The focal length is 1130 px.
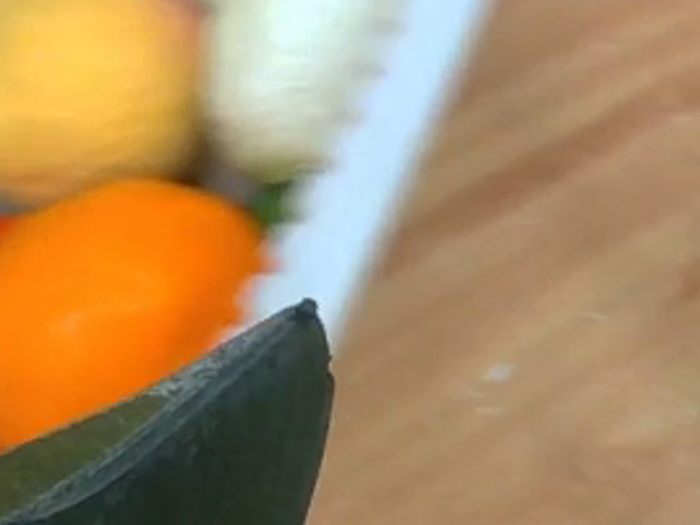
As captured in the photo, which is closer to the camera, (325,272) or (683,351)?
(325,272)

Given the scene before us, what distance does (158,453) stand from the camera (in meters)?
0.104

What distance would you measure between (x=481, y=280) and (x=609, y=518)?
0.090 metres

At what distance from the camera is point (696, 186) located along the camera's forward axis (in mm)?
391

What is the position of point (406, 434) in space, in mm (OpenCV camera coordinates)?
(19, 55, 373)

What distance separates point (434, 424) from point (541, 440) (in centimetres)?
3.5

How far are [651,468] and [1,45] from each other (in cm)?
22.8

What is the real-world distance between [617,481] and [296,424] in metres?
0.244

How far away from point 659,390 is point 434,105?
0.550ft

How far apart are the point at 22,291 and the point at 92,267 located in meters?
0.017

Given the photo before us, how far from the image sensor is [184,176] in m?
0.363

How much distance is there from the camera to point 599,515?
0.359 m

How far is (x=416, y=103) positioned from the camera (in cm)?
24.6

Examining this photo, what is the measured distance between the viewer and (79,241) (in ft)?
1.001

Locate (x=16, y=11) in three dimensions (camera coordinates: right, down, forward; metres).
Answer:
(-0.087, -0.069, 0.339)

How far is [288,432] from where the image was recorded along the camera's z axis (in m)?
0.138

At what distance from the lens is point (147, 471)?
102 mm

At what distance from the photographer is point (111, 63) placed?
13.31 inches

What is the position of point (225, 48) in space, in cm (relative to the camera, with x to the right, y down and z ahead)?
(-3.2, -5.9, 32.8)
